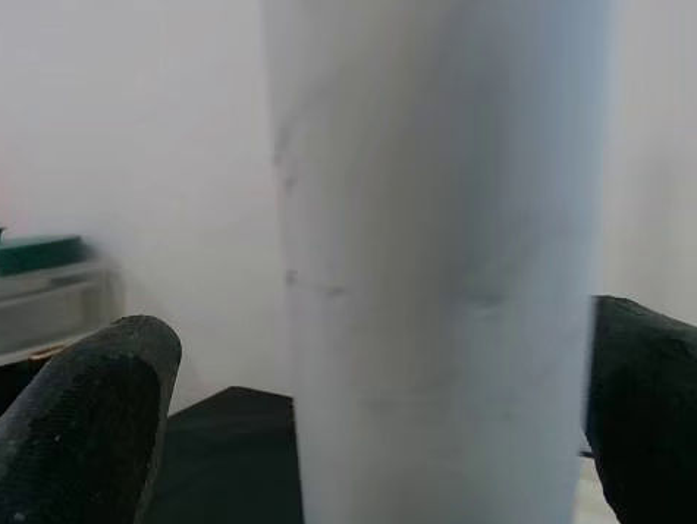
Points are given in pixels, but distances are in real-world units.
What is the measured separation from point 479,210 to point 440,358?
17mm

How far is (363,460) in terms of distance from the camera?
0.233 ft

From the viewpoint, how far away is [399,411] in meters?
0.068

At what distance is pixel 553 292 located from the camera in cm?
7.2

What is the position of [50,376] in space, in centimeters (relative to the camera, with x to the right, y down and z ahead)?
(-3.8, 1.5, 7.4)

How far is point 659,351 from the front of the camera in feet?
0.246

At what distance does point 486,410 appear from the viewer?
70mm

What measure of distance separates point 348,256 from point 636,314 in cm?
4.2

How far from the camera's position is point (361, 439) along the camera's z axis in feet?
0.231

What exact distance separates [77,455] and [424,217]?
0.045 metres

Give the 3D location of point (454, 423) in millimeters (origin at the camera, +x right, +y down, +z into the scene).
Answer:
(12, 19, 69)

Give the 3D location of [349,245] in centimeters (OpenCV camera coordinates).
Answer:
(0.0, -0.2, 6.5)

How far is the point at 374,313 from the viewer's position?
0.215 feet

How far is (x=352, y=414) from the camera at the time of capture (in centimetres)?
7.0

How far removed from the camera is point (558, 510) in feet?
0.255

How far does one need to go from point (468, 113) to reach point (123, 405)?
2.09 inches

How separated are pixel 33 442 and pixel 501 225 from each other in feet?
0.178

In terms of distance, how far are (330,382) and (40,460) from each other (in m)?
0.032
